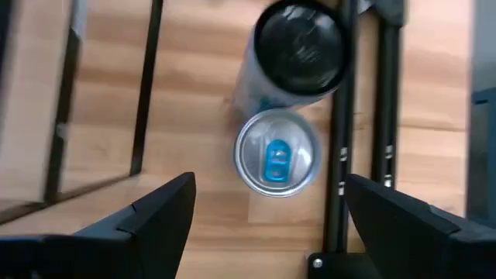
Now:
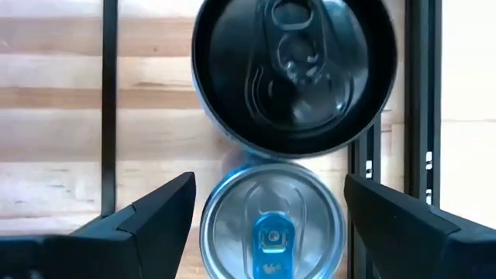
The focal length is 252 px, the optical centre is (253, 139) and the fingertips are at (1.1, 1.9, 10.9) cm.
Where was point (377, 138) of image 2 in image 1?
[351, 132]
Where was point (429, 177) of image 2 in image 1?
[389, 164]
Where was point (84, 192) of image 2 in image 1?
[118, 154]
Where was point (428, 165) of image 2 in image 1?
[388, 155]
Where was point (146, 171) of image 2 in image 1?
[168, 142]
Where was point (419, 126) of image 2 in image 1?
[383, 127]
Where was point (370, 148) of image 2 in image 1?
[346, 138]
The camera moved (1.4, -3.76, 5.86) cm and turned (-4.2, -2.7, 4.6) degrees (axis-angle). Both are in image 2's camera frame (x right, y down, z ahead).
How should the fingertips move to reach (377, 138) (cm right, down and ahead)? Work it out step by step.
Match in image 1: (351, 132)
Lens distortion: small
With the camera's turn undone = (351, 132) rotated by (4.2, 2.7, -4.6) degrees = (364, 105)
Shift in y = 105 - 138 = -33 px
Pixels from centre = 105 - 139 = -34 px
Depth = (focal length * move down - pixels from centre * move ahead) / shift = (252 * (-3.76) - (-34) * 5.86) / (-33) = (-947.52 - (-199.24)) / (-33) = -748.28 / (-33) = 22.7 cm
Right of the camera = (x - centre x) * depth / focal length = (377 - 253) * 22.7 / 252 = 11.2 cm
Down from the camera = (y - centre y) * depth / focal length = (138 - 139) * 22.7 / 252 = -0.1 cm
From the fingertips = (right, down, depth) - fingertips = (11.2, -0.1, 22.7) - (1.1, 1.9, 10.9) = (10.1, -2.0, 11.8) cm
Between the fingers? no
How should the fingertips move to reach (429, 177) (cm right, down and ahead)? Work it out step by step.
Match in image 1: (389, 164)
Lens distortion: small
With the camera's turn undone = (389, 164) rotated by (4.2, 2.7, -4.6) degrees = (405, 134)
Shift in y = 134 - 177 = -43 px
Pixels from centre = 134 - 139 = -5 px
Depth = (focal length * move down - pixels from centre * move ahead) / shift = (252 * (-3.76) - (-5) * 5.86) / (-43) = (-947.52 - (-29.3)) / (-43) = -918.22 / (-43) = 21.4 cm
Right of the camera ≈ 15.2 cm
Down from the camera ≈ 3.3 cm
From the fingertips = (right, down, depth) - fingertips = (15.2, 3.3, 21.4) - (1.1, 1.9, 10.9) = (14.1, 1.4, 10.5) cm
Between the fingers? no
